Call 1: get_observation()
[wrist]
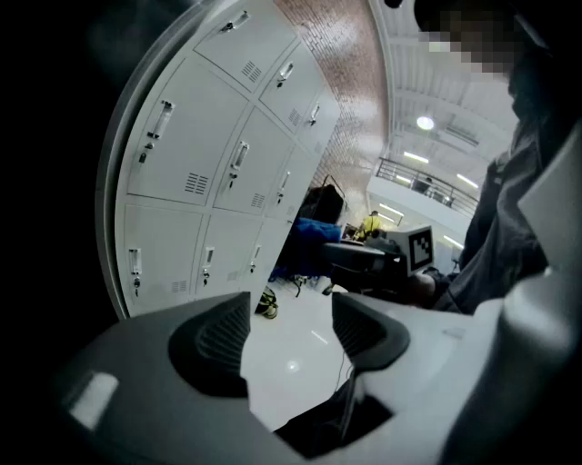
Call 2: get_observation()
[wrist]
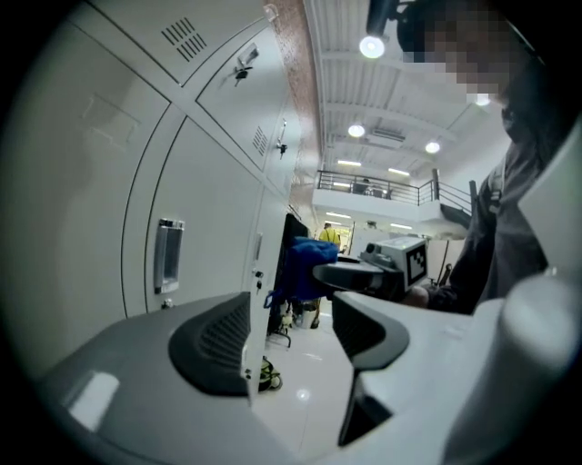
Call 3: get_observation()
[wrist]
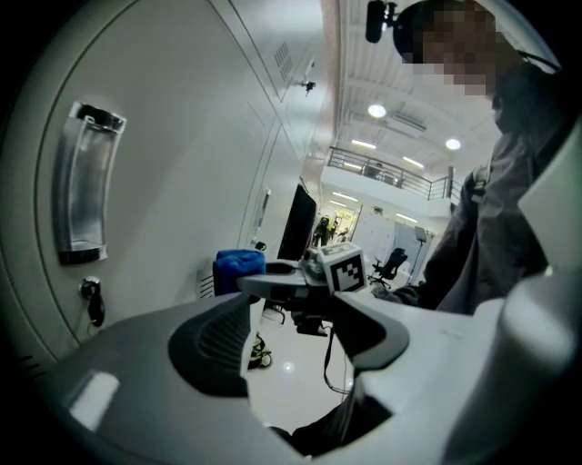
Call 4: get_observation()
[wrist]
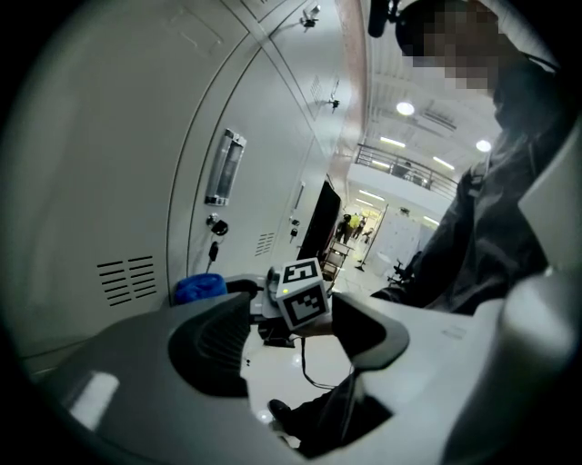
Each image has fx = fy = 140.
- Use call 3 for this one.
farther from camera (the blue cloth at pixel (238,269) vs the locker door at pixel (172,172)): the blue cloth
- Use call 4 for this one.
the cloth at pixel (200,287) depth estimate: 6.7 in
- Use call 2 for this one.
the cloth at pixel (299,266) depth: 6.5 in
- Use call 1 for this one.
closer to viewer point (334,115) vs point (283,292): point (334,115)
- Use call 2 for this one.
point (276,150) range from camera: 17.7 in
